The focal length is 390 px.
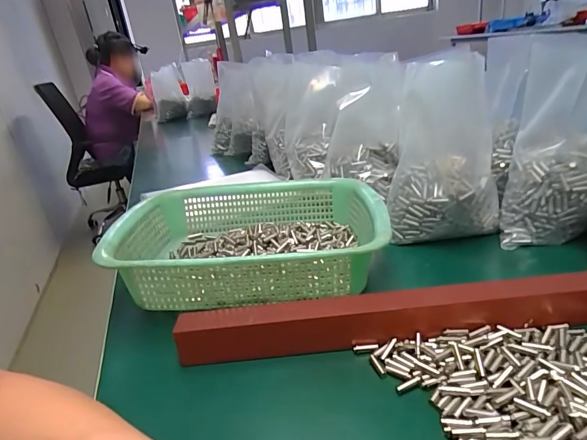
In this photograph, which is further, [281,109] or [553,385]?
[281,109]

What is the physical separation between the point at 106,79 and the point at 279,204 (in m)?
1.95

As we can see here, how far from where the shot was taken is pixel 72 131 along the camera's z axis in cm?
205.8

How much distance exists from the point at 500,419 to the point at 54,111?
2318mm

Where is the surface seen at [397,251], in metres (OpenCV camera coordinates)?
(0.134, 0.041, 0.509)

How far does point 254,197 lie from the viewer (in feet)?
1.81

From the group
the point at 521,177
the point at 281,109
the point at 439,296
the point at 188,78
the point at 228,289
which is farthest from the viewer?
the point at 188,78

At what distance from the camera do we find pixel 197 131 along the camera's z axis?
159.5 cm

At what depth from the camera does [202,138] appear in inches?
62.88

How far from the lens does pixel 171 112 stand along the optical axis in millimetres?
1597

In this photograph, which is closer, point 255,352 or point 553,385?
point 553,385

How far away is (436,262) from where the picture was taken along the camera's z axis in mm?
500

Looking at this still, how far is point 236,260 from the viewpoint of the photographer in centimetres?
34.9

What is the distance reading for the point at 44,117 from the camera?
201.4cm

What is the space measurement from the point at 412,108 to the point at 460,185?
12.7 centimetres

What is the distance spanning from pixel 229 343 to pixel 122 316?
13.1 centimetres

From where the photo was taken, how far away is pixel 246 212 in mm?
558

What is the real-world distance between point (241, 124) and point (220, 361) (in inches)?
27.66

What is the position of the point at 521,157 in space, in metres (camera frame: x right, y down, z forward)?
(0.272, -0.074, 0.470)

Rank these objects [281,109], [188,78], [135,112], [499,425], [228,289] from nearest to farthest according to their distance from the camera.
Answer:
[499,425]
[228,289]
[281,109]
[188,78]
[135,112]

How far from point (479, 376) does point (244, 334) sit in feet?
0.61

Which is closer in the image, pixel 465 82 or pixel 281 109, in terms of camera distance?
pixel 465 82

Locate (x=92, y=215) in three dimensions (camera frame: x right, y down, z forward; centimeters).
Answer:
(-131.1, -3.2, 257.5)
